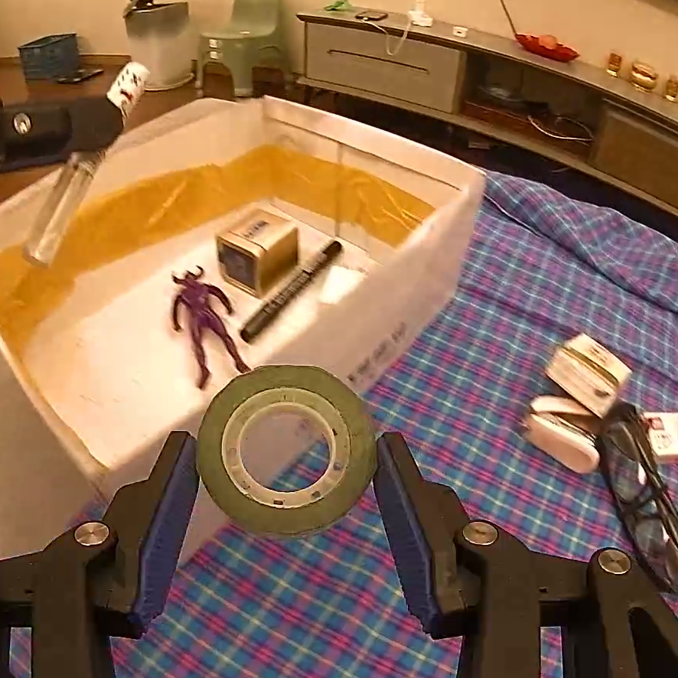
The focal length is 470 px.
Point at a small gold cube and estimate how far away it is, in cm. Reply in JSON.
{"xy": [256, 259], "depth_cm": 35.4}
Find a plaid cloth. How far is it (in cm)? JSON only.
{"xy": [362, 645], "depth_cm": 20.0}
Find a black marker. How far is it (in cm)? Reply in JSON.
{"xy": [293, 289], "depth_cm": 37.2}
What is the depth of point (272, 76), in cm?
203.7
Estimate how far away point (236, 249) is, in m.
0.362
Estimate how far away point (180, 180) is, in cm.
37.9
